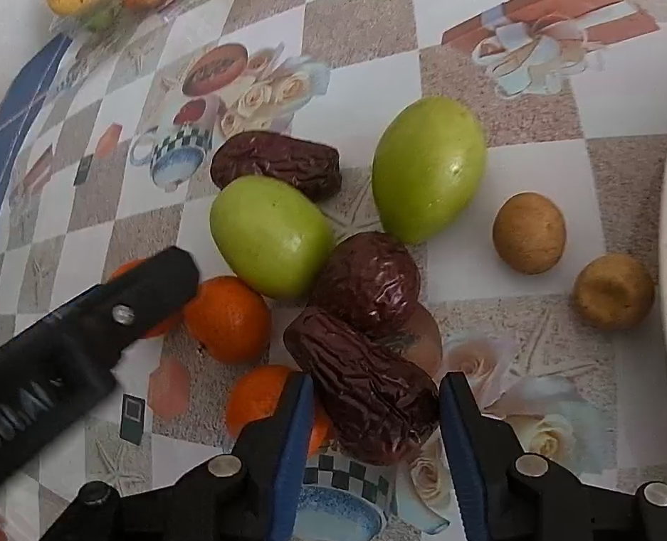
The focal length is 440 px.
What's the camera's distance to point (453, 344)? around 14.4 cm
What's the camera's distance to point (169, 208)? around 23.0 cm
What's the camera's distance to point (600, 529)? around 5.8 cm
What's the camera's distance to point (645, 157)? around 12.9 cm
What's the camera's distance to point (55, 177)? around 31.4 cm
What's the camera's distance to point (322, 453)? around 15.2 cm
